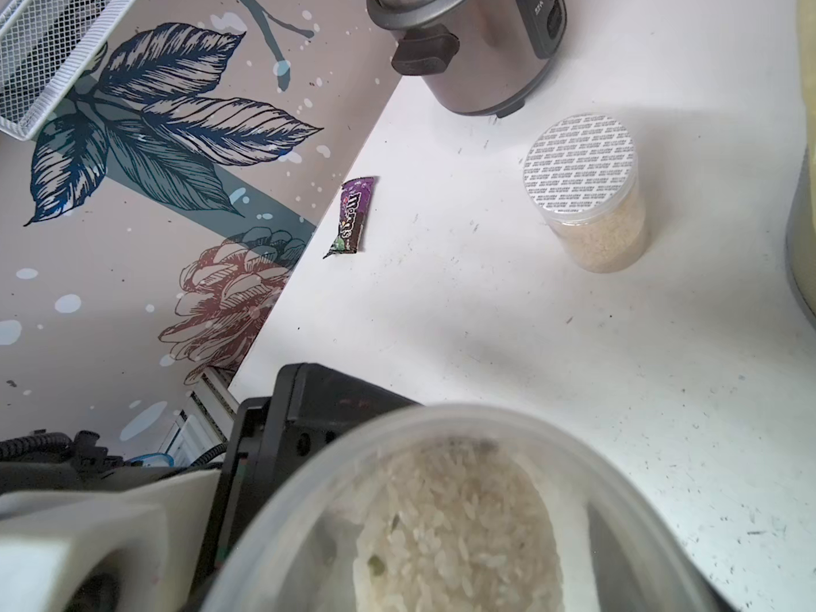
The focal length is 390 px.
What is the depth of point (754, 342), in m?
0.301
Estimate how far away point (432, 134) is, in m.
0.575
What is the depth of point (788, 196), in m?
0.327
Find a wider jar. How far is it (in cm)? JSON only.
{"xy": [582, 184], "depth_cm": 28.5}
